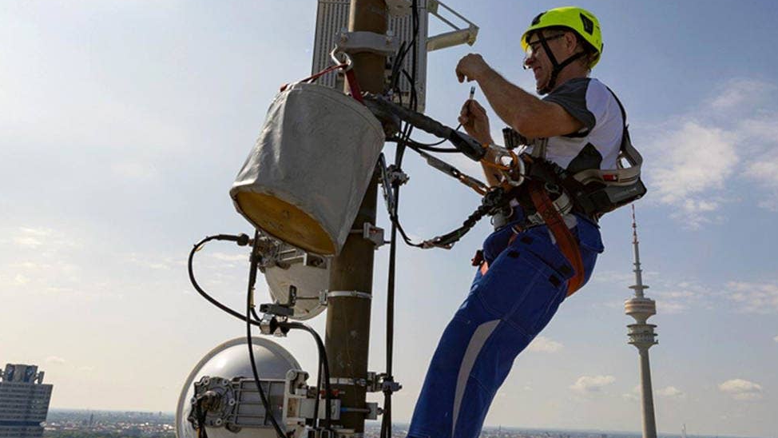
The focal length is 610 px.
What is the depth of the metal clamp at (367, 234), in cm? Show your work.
Endpoints: (355, 224), (385, 243)
True span ~ 18.8 cm
Span in pixels = sqrt((385 - 355)**2 + (243 - 224)**2) = 36 px
Depth = focal length * true span / span in pixels = 610 * 18.8 / 36 = 318.6 cm
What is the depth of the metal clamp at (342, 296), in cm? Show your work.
Endpoints: (319, 298), (371, 293)
True span ~ 26.8 cm
Span in pixels = sqrt((371 - 319)**2 + (298 - 293)**2) = 52 px
Depth = focal length * true span / span in pixels = 610 * 26.8 / 52 = 314.4 cm
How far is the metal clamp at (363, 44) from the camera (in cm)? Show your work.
Endpoints: (336, 41), (396, 44)
True span ~ 34.1 cm
Span in pixels = sqrt((396 - 336)**2 + (44 - 41)**2) = 60 px
Depth = focal length * true span / span in pixels = 610 * 34.1 / 60 = 346.7 cm
